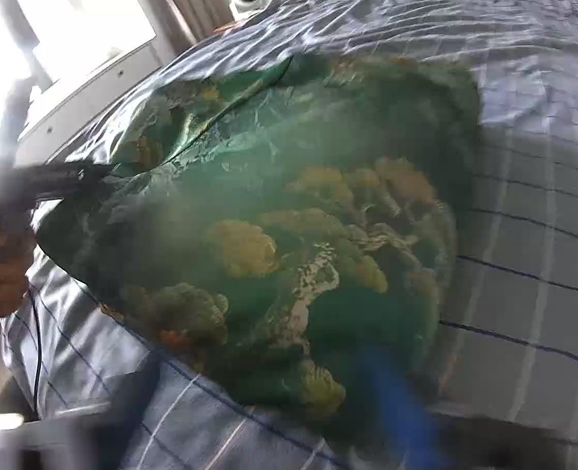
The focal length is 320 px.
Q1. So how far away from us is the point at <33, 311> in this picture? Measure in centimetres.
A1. Somewhere near 29.5 centimetres.

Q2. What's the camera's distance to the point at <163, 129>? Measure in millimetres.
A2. 254 millimetres from the camera.

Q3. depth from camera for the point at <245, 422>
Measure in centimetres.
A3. I'd estimate 14.2 centimetres.

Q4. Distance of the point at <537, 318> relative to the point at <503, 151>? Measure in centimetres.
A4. Roughly 17.2 centimetres in a straight line.

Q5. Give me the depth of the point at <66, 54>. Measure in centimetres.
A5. I'd say 182.9 centimetres.

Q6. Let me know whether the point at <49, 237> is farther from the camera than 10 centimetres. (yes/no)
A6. Yes

